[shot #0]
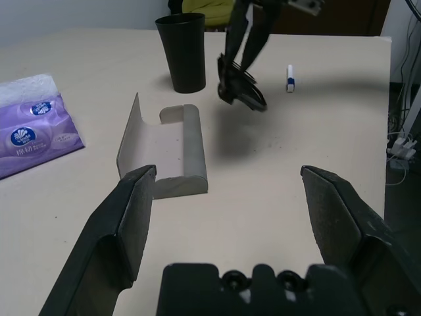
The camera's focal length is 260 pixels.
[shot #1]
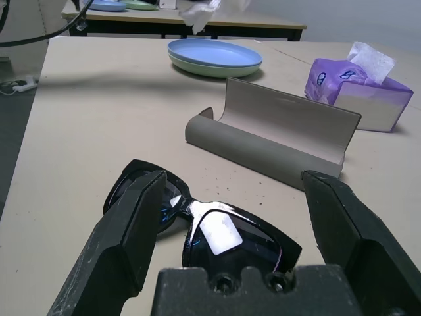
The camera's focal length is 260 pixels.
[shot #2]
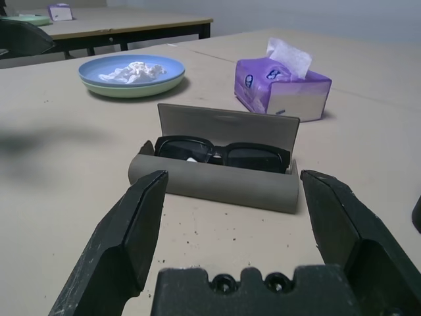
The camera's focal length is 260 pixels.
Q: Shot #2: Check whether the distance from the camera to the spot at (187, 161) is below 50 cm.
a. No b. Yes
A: b.
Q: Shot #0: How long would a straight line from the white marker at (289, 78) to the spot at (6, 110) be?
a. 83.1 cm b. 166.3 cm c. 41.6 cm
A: c.
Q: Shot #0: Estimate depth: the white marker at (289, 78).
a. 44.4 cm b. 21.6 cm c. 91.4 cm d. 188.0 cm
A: a.
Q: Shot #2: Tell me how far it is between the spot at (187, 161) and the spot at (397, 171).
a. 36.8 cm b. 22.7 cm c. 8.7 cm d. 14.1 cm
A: b.
